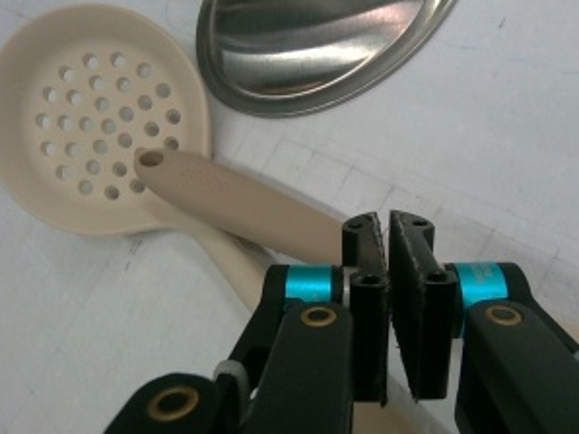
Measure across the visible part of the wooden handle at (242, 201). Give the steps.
Actual size: about 2.2 cm
Edges: (230, 230), (251, 180)
Apparent size = sqrt((251 - 230)^2 + (230 - 180)^2) = 54 px
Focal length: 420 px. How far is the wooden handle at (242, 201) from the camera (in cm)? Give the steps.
Depth = focal length * actual size / apparent size = 420 * 2.2 / 54 = 17.1 cm
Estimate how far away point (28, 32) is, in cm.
18.7
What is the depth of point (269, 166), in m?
0.182
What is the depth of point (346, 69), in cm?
17.4
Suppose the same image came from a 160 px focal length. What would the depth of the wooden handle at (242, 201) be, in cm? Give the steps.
Depth = focal length * actual size / apparent size = 160 * 2.2 / 54 = 6.5 cm
